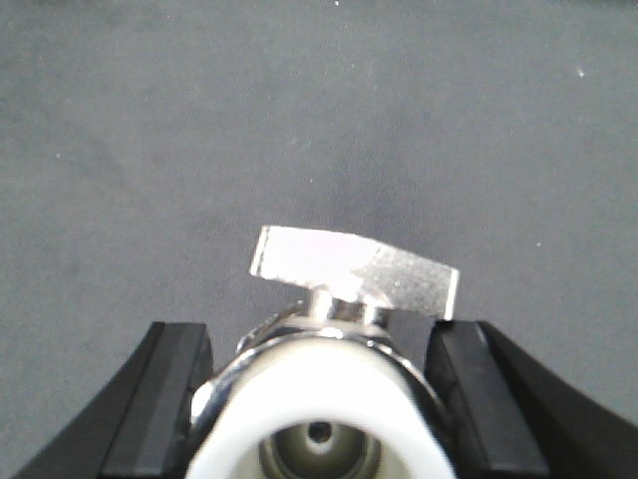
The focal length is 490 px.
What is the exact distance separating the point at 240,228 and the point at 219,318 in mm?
94

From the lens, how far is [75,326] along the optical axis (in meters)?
0.44

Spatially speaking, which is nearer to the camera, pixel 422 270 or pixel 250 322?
pixel 422 270

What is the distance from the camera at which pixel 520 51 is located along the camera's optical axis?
623 millimetres

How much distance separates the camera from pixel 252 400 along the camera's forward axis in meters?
0.08

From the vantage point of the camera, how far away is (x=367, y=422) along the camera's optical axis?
83 mm

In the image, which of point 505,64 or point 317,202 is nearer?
point 317,202

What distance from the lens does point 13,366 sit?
16.48 inches

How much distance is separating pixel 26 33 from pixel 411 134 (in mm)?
482

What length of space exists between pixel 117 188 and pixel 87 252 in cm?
7.5

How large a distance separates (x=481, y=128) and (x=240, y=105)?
0.28 metres

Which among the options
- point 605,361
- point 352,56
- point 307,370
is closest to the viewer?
point 307,370

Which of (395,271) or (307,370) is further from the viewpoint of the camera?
(395,271)

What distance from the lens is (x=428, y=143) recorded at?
1.798 ft

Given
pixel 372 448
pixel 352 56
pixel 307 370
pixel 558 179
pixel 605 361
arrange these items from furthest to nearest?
pixel 352 56 → pixel 558 179 → pixel 605 361 → pixel 372 448 → pixel 307 370

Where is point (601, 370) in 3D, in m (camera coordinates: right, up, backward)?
(0.244, -0.127, -0.429)

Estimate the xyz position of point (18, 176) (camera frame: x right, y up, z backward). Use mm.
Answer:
(-307, 48, -508)

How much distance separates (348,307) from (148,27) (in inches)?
24.09

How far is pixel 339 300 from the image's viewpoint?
0.11 meters

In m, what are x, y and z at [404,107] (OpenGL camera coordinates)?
(0.099, 0.135, -0.572)

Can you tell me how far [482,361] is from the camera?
100mm

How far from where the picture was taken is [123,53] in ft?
1.96

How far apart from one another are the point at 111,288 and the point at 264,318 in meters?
0.14
